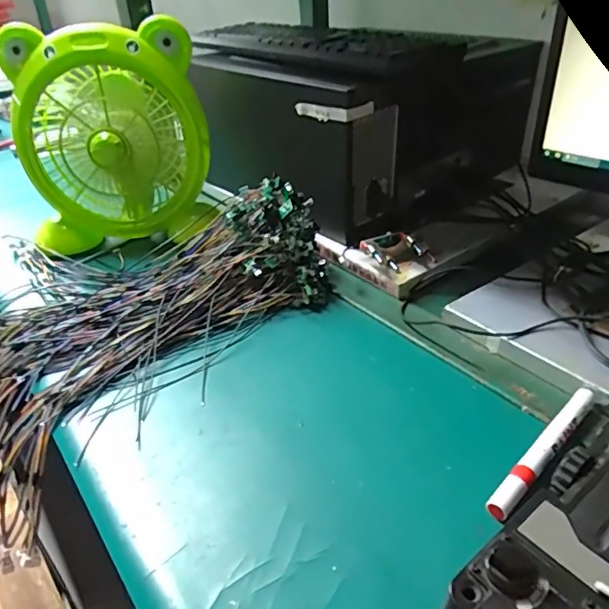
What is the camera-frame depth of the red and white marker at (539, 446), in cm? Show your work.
Edge pixels: (589, 388), (492, 516)
True span across the line of sight: about 11.5 cm
Span in pixels = sqrt((589 - 492)^2 + (516 - 388)^2) = 161 px
Focal length: about 510 px
Distance = focal length * true span / span in pixels = 510 * 11.5 / 161 = 36.4 cm
